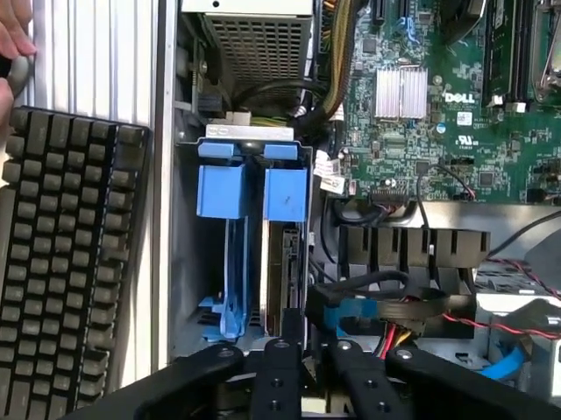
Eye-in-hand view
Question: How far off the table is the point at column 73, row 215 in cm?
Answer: 3.3

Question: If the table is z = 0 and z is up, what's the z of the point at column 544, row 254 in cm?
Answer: 5.6

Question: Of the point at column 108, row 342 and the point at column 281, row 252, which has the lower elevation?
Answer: point at column 108, row 342

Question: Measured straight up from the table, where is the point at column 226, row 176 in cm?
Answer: 15.6

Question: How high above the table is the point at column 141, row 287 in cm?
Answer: 0.0

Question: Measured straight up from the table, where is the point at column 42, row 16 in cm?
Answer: 0.0

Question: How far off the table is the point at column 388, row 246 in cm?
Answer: 8.9

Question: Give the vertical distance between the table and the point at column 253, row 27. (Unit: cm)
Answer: 15.5

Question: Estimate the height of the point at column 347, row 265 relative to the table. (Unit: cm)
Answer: 8.9

